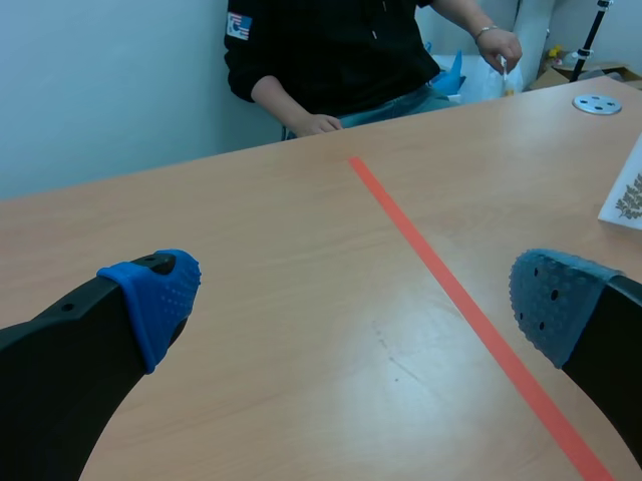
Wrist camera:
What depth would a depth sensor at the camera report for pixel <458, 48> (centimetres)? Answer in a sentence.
The photo places pixel <458, 48> at a depth of 268.1 cm.

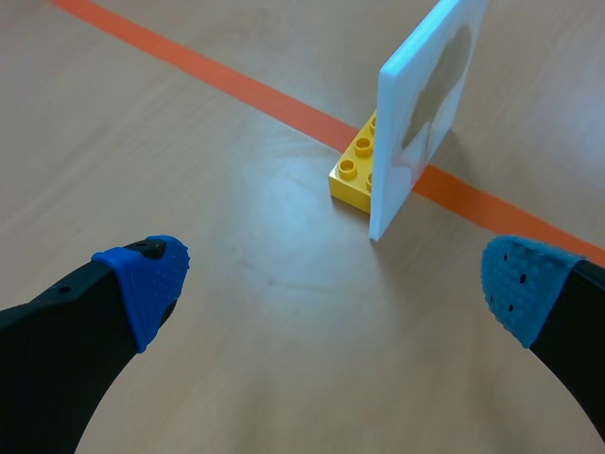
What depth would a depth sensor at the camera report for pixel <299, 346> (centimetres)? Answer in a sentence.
The photo places pixel <299, 346> at a depth of 18.0 cm.

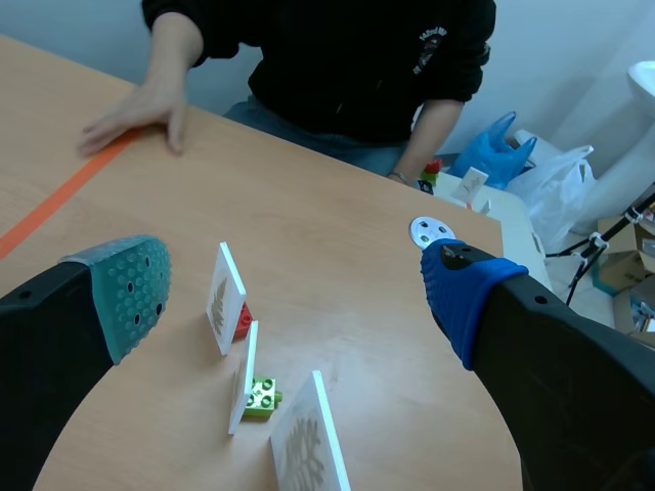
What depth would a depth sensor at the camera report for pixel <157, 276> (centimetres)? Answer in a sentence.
The photo places pixel <157, 276> at a depth of 12.3 cm.

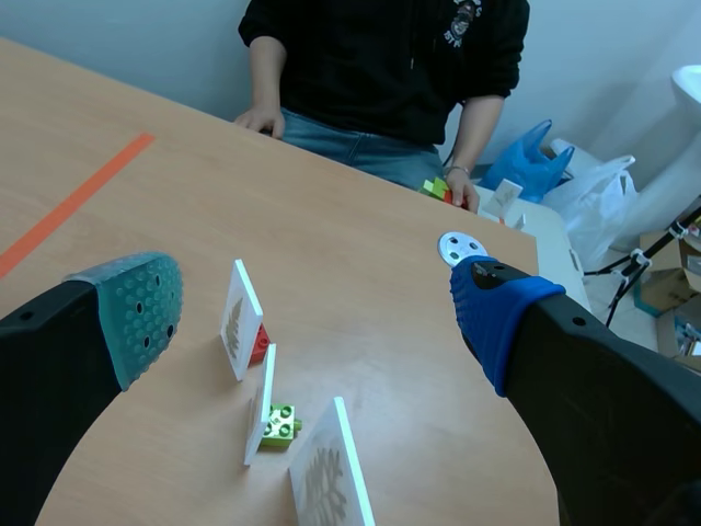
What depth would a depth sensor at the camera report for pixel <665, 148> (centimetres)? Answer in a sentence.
The photo places pixel <665, 148> at a depth of 231.3 cm.

